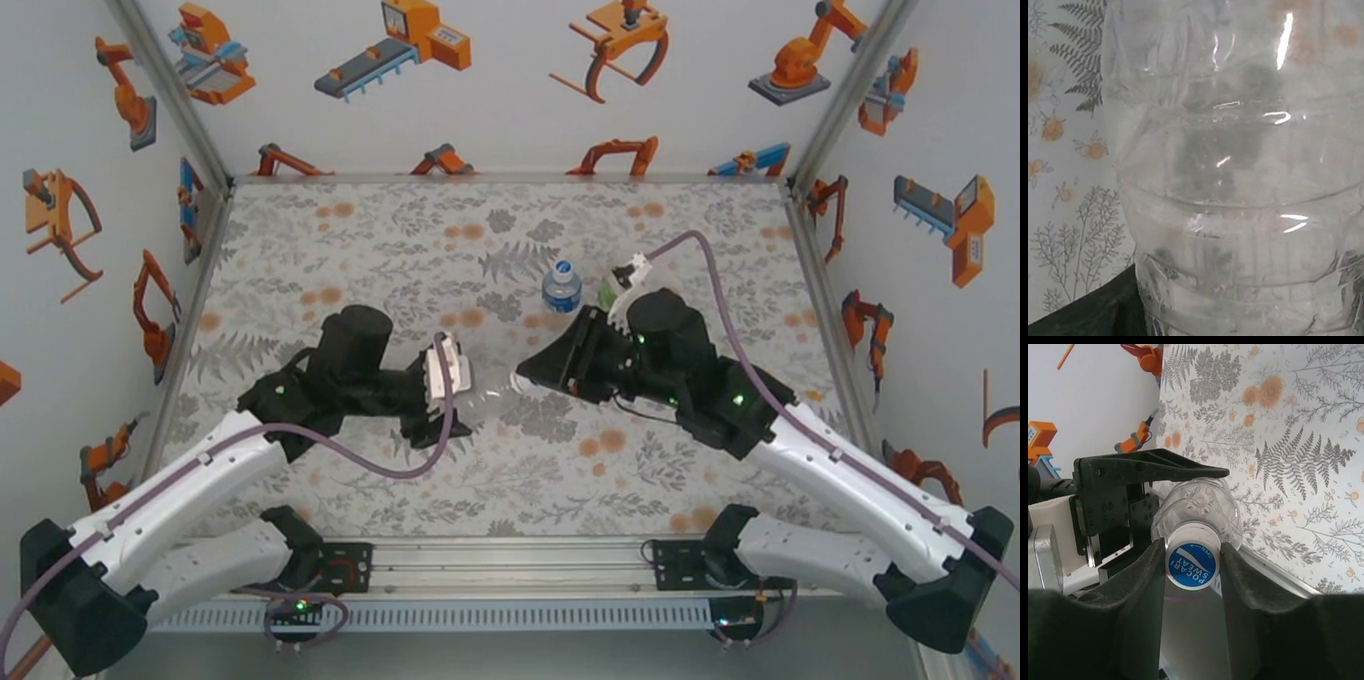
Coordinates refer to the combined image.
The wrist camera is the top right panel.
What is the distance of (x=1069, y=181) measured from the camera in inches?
14.49

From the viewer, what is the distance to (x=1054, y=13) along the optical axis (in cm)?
41.4

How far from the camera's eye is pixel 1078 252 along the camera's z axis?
35.0cm

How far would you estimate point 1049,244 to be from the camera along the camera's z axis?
0.359 m

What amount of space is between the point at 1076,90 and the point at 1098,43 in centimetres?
4.4

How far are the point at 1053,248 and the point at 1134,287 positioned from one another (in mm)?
262

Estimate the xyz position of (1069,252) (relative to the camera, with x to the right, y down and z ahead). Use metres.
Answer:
(-0.097, 0.065, 0.352)

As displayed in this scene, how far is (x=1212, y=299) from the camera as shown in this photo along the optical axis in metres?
0.082

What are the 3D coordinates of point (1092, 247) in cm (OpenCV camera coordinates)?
(-7.8, 6.1, 34.8)

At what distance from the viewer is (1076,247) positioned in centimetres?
35.2

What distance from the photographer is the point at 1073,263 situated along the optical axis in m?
0.349

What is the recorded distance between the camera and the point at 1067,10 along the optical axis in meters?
0.412
